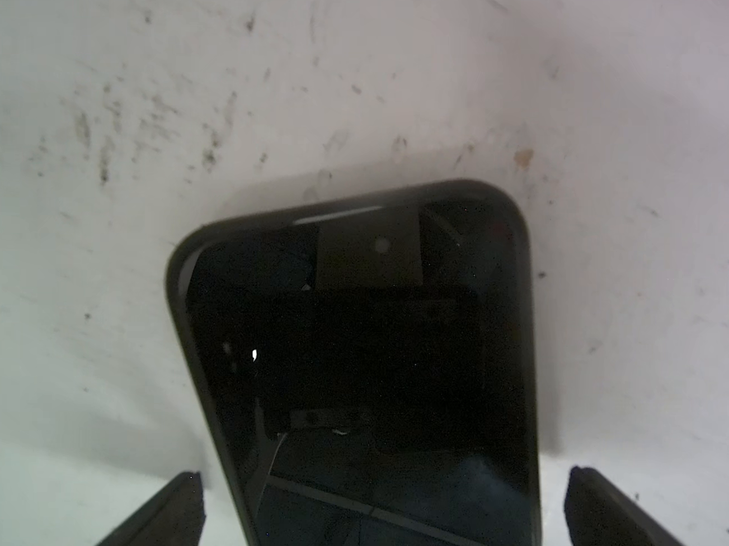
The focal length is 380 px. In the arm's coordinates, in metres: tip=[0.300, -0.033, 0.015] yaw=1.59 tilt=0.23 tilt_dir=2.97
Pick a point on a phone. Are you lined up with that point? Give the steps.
Phone: at (352, 313)
Spot straight below the gripper: (388, 481)
Error right in the picture: about -0.008 m
Error up in the picture: about 0.043 m
Picture right, in the arm's axes = (cos(yaw), sin(yaw)) = (cos(1.59), sin(1.59)) = (-0.019, 1.000)
Picture up, in the arm's axes = (-sin(yaw), cos(yaw)) = (-1.000, -0.019)
Move = error right * picture right + error up * picture up = -0.008 * (-0.019, 1.000) + 0.043 * (-1.000, -0.019) = (-0.043, -0.009) m
Goal = tip + move = (0.300, -0.033) + (-0.043, -0.009) = (0.257, -0.042) m
Distance to move = sqrt((-0.043)^2 + (-0.009)^2) = 0.044 m
Lined up (within 0.02 m)? 0.044 >= 0.02, so no
